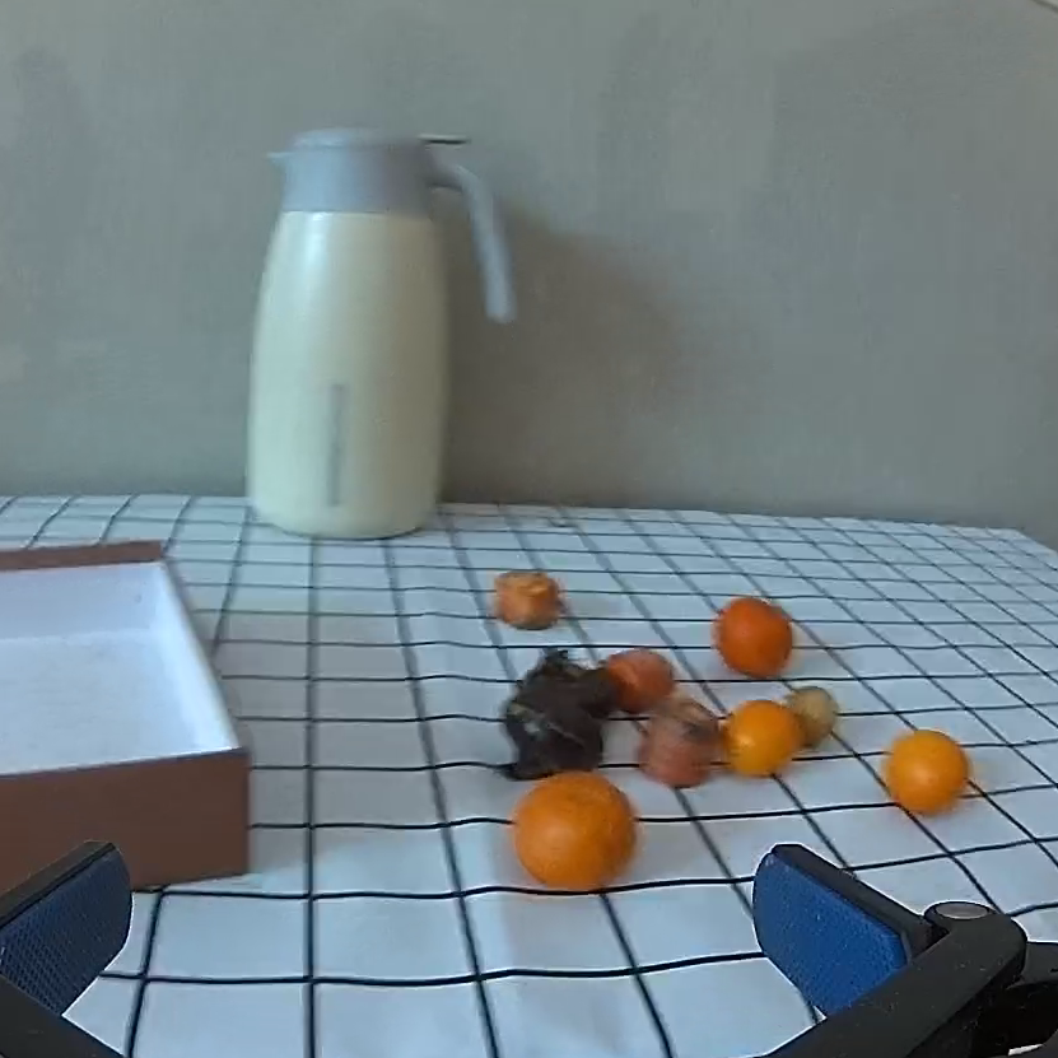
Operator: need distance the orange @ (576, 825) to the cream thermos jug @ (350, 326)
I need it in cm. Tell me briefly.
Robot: It comes to 40.1 centimetres.
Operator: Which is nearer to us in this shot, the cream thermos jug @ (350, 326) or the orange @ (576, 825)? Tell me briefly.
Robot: The orange is in front.
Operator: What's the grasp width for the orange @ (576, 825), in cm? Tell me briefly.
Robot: That'd be about 3.9 centimetres.
